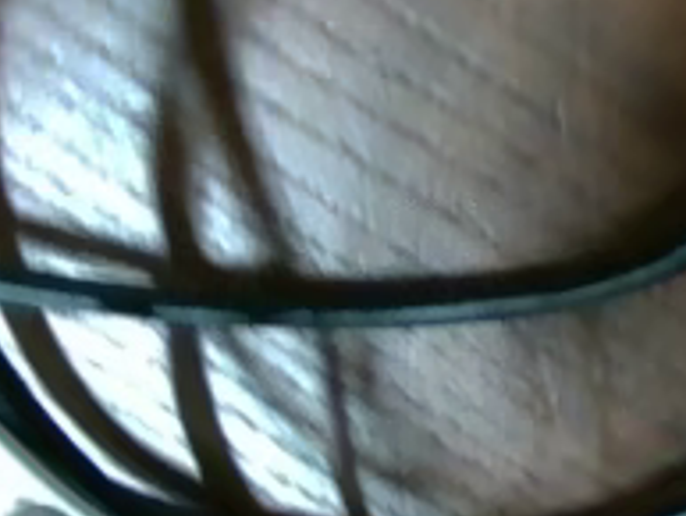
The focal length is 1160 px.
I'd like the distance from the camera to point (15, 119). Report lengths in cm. 14.4 cm
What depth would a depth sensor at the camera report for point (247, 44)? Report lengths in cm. 13.6 cm
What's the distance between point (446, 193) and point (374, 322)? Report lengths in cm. 1.8 cm
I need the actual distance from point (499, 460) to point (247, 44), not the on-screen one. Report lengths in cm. 5.7 cm
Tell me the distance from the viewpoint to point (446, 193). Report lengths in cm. 13.5 cm
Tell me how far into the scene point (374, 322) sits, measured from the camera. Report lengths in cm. 14.0 cm
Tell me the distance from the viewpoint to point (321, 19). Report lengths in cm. 13.3 cm
